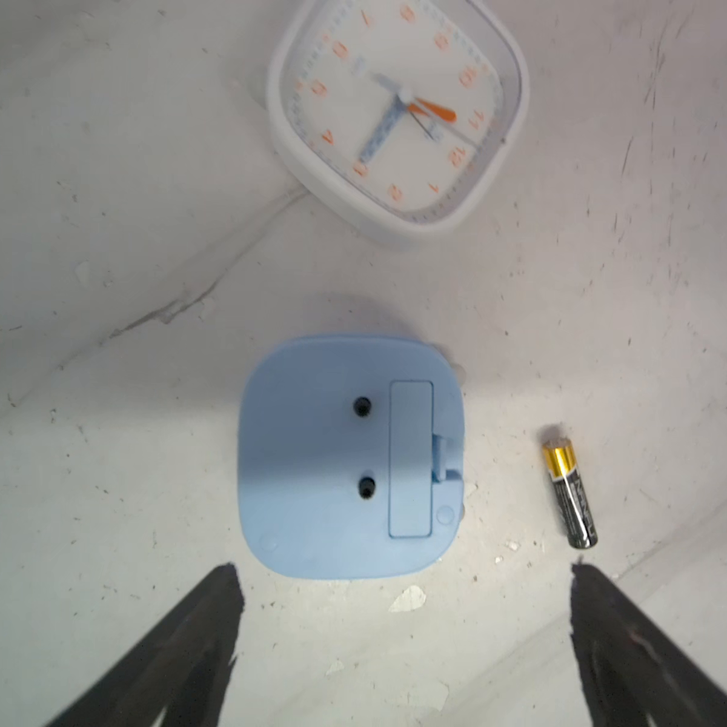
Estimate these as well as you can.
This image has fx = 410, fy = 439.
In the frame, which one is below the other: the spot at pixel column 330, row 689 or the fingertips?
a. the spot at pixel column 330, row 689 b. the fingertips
a. the spot at pixel column 330, row 689
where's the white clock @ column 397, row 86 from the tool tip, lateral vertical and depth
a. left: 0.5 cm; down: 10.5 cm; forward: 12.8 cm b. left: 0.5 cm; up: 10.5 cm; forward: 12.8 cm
b. left: 0.5 cm; up: 10.5 cm; forward: 12.8 cm
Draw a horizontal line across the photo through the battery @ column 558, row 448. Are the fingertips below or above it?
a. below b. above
a. below
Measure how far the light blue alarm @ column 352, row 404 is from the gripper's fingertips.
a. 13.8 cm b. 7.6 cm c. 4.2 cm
b. 7.6 cm
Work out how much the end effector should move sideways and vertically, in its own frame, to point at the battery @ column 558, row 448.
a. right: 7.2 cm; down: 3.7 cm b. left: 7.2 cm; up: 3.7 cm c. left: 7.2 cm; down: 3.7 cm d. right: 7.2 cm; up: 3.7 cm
a. right: 7.2 cm; down: 3.7 cm
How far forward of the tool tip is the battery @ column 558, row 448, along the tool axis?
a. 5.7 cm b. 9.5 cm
b. 9.5 cm
